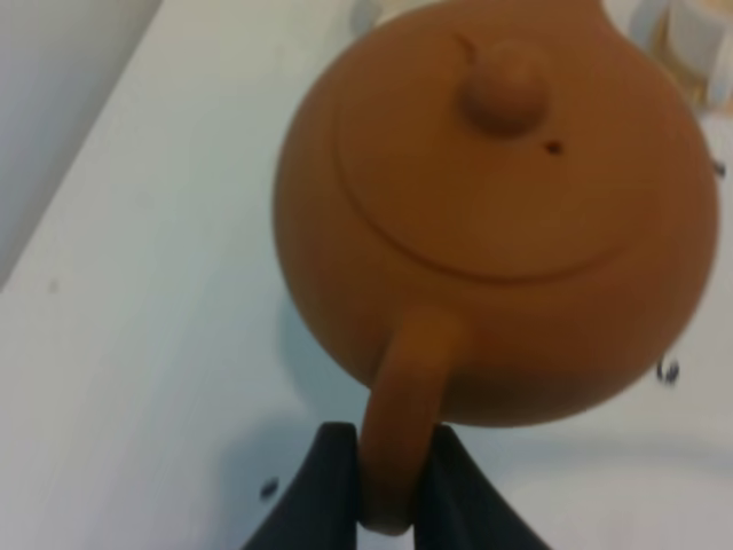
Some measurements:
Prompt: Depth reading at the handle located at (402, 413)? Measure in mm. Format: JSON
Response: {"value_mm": 97}

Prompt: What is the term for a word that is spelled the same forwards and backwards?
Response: Such a word is called a palindrome.

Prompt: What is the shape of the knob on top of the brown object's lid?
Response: Rounded, like a ball

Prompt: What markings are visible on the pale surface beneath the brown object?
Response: Small dark spots

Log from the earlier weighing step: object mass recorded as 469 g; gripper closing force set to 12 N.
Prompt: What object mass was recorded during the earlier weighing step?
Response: The recorded object mass was 469 g.

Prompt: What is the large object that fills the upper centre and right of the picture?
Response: It is a brown teapot.

